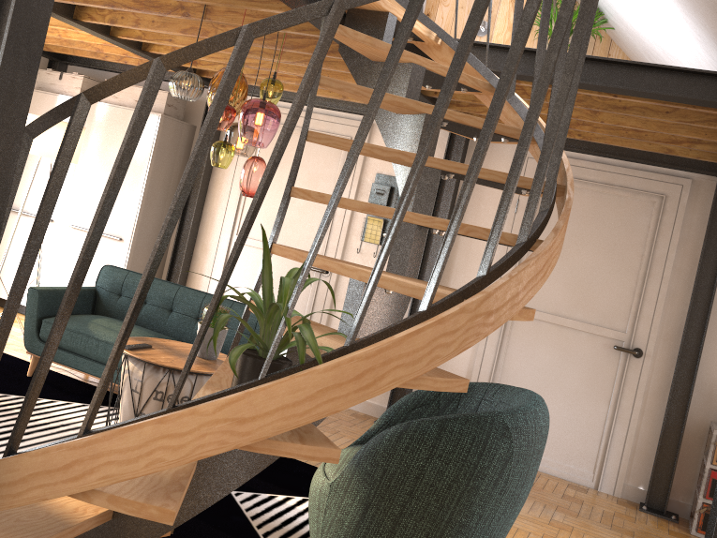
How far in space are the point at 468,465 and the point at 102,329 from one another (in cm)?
300

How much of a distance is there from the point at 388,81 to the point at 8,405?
140 inches

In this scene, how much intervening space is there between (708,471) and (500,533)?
9.33 feet

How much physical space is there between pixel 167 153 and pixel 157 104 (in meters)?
0.42

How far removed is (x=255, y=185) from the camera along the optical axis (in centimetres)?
451

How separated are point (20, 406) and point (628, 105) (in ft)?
12.6

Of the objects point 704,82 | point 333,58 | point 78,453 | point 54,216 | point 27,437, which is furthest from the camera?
point 54,216

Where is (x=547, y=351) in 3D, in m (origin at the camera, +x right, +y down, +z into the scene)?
(1.40, 0.61, 6.29)

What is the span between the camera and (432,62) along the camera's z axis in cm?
360

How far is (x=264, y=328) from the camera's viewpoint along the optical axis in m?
2.36

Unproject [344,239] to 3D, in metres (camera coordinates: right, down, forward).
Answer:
(-0.12, -0.24, 6.83)

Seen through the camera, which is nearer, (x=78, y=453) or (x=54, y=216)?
(x=78, y=453)

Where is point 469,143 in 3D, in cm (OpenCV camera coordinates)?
(87, -99, 653)

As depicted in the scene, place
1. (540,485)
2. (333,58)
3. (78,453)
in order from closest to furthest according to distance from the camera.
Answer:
1. (78,453)
2. (333,58)
3. (540,485)

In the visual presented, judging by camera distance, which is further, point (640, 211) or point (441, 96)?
point (640, 211)

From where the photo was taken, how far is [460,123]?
11.3 ft

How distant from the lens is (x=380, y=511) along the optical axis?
3.20 metres

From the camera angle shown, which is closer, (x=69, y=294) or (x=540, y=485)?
(x=69, y=294)

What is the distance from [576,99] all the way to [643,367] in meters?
2.31

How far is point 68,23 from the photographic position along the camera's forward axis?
5371 millimetres

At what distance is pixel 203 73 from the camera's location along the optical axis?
6767 millimetres

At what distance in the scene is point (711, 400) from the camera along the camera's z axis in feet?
19.4

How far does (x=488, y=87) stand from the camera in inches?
151
